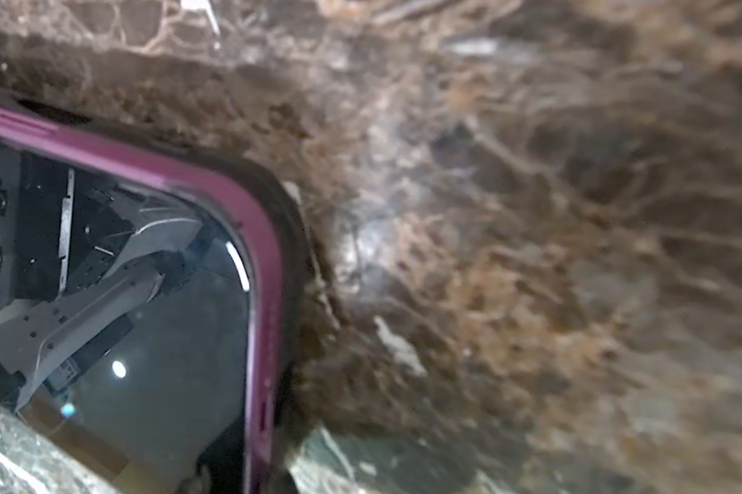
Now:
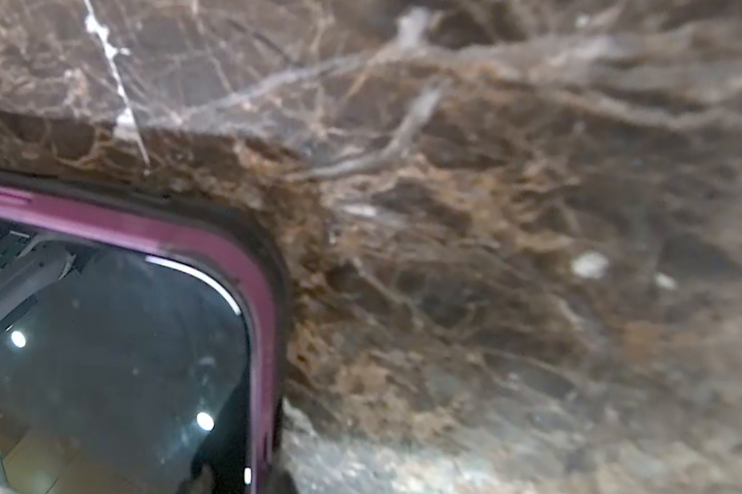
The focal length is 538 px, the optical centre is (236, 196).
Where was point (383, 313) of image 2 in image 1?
[510, 191]
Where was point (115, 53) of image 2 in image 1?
out of view
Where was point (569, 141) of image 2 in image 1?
out of view
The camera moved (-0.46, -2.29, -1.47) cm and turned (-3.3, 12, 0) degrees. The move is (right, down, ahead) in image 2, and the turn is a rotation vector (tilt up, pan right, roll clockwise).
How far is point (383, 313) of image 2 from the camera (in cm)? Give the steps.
Same point in image 1: (510, 191)
Lens distortion: small
Corrected for the turn = (510, 191) rotated by (3.3, -12, 0) degrees = (380, 161)
Parallax in y = 161 - 313 = -152 px
Pixels from centre = 161 - 196 = -35 px
Depth = (focal length * move down - pixels from centre * move ahead) / parallax = (538 * (-2.29) - (-35) * (-1.47)) / (-152) = (-1232.02 - 51.45) / (-152) = -1283.47 / (-152) = 8.4 cm
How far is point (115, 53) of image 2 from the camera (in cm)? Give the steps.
Same point in image 1: out of view, so can't triangulate
Estimated depth ≈ 8.8 cm
